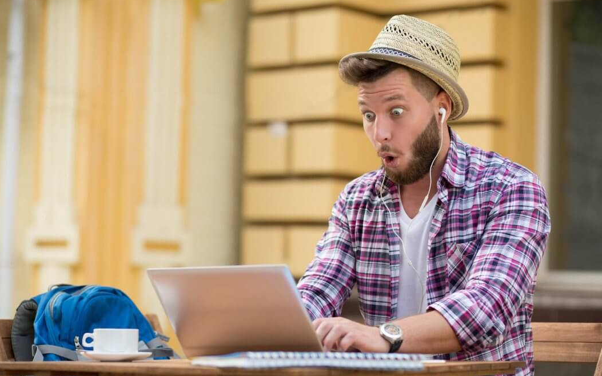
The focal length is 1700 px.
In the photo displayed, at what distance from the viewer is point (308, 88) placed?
1248 cm

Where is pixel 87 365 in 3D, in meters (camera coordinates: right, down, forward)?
(-0.46, 0.38, 3.67)

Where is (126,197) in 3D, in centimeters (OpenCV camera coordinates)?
(-122, 7, 1190)

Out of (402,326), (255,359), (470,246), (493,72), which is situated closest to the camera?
(255,359)

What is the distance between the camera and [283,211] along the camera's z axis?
41.3ft

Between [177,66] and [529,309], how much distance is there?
25.3 ft

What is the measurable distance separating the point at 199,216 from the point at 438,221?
25.8ft

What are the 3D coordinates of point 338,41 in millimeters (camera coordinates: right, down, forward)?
(270, -1051, 12179)

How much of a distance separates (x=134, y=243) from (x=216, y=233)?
3.95 feet

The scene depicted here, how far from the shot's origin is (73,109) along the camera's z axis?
1175 cm

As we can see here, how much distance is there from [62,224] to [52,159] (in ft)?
1.50

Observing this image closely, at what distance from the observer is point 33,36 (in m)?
11.8

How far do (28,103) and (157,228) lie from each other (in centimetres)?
132

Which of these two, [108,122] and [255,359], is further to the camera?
[108,122]

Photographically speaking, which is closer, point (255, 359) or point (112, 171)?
point (255, 359)

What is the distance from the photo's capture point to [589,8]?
483 inches

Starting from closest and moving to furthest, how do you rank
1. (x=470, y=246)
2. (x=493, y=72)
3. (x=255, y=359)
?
(x=255, y=359), (x=470, y=246), (x=493, y=72)

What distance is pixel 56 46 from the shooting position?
11792 mm

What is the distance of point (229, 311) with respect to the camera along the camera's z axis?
3.87 meters

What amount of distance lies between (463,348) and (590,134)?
8106 mm

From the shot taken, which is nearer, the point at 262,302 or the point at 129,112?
the point at 262,302

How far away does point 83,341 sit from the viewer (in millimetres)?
4674

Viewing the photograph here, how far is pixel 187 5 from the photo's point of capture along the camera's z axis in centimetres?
1241
